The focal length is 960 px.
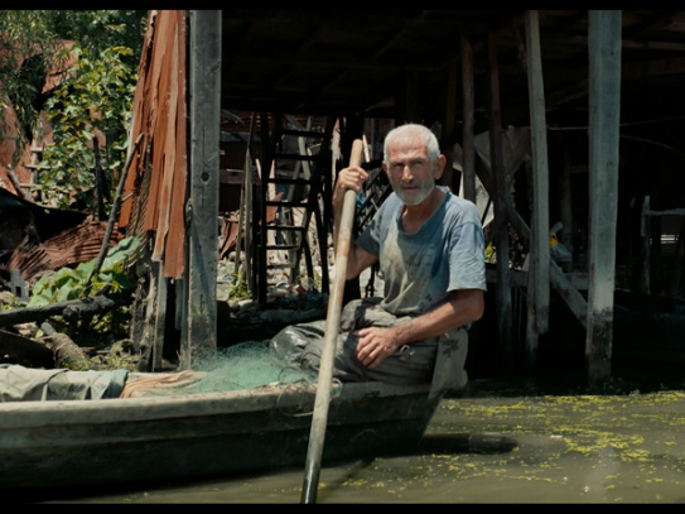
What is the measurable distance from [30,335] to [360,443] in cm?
435

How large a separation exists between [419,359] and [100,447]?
156 cm

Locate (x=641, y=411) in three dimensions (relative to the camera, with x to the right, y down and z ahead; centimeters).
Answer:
(201, 104, 652)

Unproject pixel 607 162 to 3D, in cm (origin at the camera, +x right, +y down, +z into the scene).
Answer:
(191, -68, 699)

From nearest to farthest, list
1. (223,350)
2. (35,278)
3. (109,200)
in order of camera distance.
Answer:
(223,350) → (35,278) → (109,200)

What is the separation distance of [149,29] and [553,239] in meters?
4.67

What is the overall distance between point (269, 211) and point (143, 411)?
569 inches

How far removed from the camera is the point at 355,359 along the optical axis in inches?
185

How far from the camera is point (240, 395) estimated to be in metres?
4.33

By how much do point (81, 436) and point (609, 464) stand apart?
258 cm

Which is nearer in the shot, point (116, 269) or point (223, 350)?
point (223, 350)

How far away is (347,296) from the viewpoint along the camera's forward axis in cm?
1117

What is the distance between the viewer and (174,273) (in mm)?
6162

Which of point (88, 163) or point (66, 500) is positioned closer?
point (66, 500)

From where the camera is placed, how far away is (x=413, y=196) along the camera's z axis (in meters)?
4.63

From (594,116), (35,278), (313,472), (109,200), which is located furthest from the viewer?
(109,200)

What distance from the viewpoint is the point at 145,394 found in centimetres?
454

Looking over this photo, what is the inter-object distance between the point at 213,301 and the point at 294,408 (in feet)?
5.60

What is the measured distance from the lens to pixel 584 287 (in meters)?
9.60

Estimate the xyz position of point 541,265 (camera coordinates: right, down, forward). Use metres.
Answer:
(1.49, 0.07, 7.25)

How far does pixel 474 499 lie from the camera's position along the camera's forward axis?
13.6 feet

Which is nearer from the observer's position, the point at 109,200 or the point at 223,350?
the point at 223,350

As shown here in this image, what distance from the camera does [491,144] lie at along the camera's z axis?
824 centimetres
